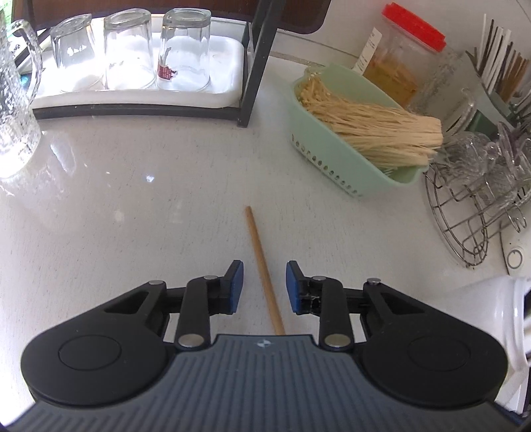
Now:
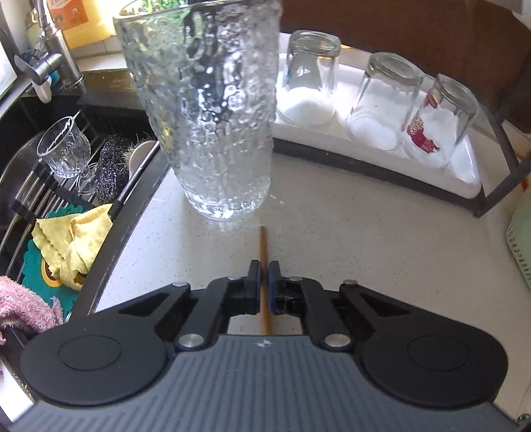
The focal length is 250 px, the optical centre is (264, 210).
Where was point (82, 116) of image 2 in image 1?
out of view
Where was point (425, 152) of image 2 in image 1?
[165, 79]
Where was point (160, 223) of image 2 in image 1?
out of view
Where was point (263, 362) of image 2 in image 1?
on the gripper
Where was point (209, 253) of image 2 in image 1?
out of view
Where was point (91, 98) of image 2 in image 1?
out of view
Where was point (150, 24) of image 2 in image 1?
out of view
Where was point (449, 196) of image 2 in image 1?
[193, 111]
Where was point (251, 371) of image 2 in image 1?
on the gripper
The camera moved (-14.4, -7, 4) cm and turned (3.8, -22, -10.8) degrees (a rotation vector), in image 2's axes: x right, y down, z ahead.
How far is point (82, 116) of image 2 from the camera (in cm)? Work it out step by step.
Same point in image 1: out of view, so can't triangulate
Depth by eye ≈ 30.5 cm
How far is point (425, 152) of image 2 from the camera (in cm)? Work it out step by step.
Same point in image 1: (165, 79)
Lens distortion: too large to triangulate
Depth by eye ≈ 20.3 cm
